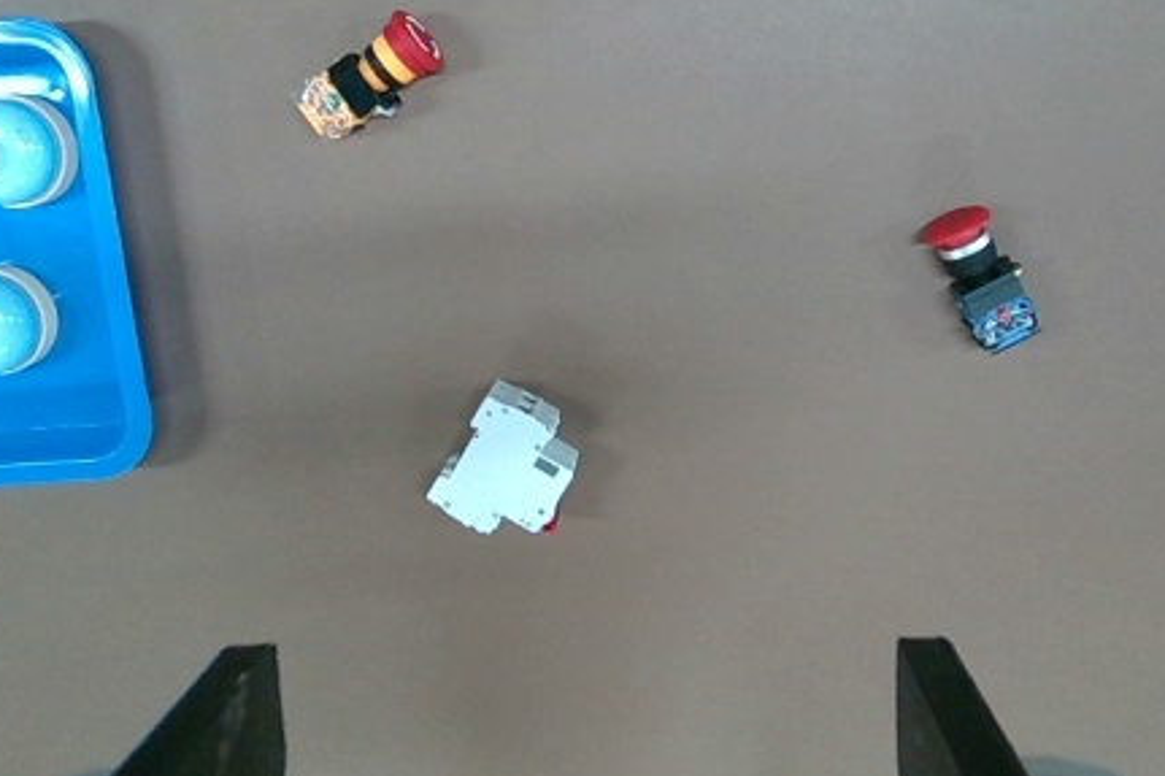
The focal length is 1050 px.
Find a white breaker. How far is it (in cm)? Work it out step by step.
Location: (504, 463)
Edges: (476, 530), (553, 403)
Apparent size = sqrt((553 - 476)**2 + (530 - 403)**2) = 149 px
True size ~ 8.5 cm
Depth = focal length * true size / apparent size = 1050 * 8.5 / 149 = 59.9 cm
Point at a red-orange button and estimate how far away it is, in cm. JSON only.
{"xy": [368, 77], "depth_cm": 56.2}
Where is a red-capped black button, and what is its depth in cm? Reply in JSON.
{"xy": [977, 279], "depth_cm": 57.8}
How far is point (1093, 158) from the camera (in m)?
0.586
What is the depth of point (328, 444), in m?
0.635
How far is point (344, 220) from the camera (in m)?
0.606
